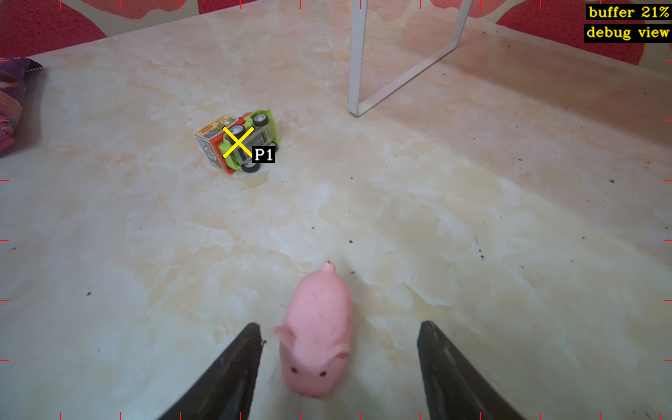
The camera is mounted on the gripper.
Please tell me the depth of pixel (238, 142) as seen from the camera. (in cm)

16.7cm

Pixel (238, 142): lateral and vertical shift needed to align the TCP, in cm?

7.2cm to the left / 4.9cm up

